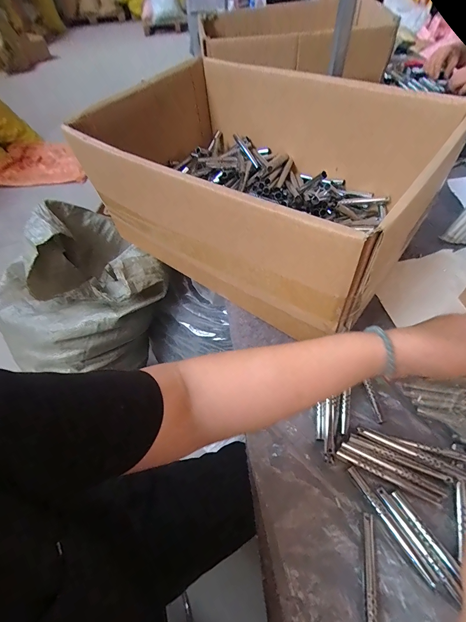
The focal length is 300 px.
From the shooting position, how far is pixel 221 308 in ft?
2.128

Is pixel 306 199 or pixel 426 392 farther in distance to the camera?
pixel 306 199

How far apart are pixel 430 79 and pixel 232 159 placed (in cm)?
91.9

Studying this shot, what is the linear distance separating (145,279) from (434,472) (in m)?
0.499

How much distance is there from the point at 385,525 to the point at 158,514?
32.3 cm

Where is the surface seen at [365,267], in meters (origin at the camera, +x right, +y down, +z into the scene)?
(0.124, -0.040, 0.285)

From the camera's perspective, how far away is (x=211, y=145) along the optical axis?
2.258 feet

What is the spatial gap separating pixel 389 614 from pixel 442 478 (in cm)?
13.7

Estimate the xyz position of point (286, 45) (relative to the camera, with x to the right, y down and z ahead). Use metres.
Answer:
(0.129, -0.638, 0.754)

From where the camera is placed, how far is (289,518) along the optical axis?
0.299 metres

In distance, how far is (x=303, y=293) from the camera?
358 mm

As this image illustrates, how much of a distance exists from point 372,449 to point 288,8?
4.529 ft

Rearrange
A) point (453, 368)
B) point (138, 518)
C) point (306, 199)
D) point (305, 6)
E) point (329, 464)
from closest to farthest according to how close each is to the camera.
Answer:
point (453, 368) → point (329, 464) → point (138, 518) → point (306, 199) → point (305, 6)

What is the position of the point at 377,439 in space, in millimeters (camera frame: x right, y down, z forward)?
(161, 145, 331)

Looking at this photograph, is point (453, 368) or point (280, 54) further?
point (280, 54)

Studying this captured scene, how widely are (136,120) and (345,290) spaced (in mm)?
510

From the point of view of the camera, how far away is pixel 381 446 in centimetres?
32.9

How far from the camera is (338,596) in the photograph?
0.264 meters

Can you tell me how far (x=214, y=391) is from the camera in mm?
271

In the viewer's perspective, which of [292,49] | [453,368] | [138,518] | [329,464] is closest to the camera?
[453,368]

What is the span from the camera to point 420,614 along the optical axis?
0.825 ft

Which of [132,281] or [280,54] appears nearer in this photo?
[132,281]

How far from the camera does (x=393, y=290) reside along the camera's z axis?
49.5cm
